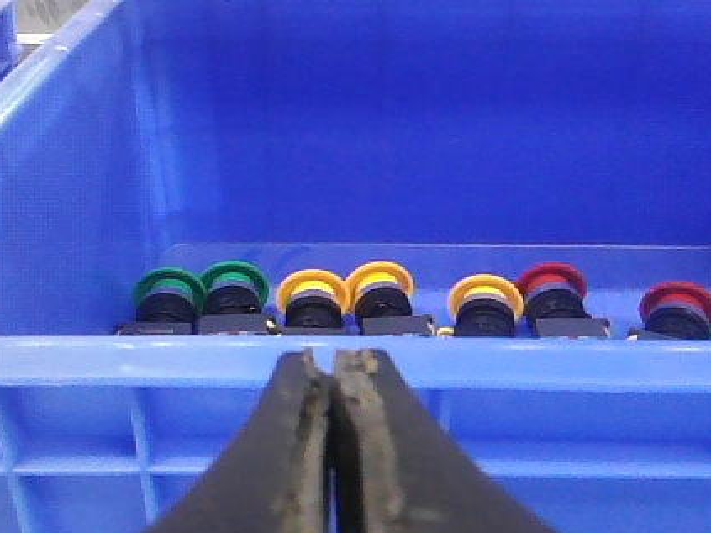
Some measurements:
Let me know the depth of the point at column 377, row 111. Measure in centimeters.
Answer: 47
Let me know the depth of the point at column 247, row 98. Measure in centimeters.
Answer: 46
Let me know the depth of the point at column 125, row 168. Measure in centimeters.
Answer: 42
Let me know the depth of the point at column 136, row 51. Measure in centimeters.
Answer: 43
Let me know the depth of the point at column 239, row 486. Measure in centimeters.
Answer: 8
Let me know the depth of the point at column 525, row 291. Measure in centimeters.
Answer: 44
